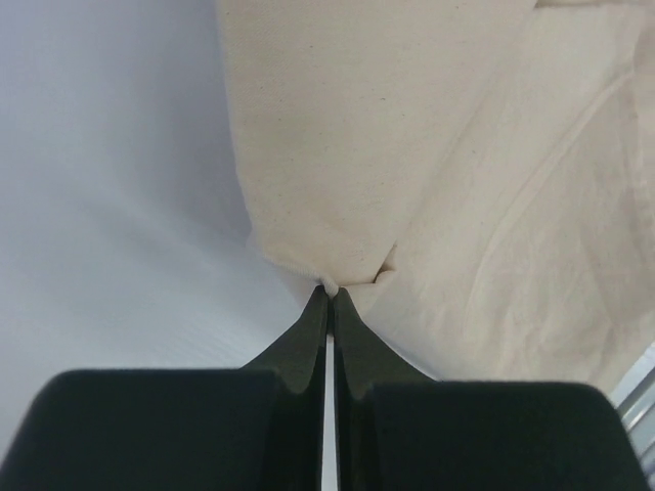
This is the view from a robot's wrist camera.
- range to pixel (445, 343) (millimeters): 229
- pixel (353, 344) depth from viewpoint (millimeters): 96
- farther from lens, pixel (519, 193) or pixel (346, 159): pixel (519, 193)
- estimated depth of pixel (242, 216) (millimeters): 254
- pixel (104, 130) z distance from camera (millimeters): 233
- camera range to pixel (77, 47) (millimeters): 222
- estimated 3D distance, pixel (346, 159) to pixel (77, 47) (millimeters): 168
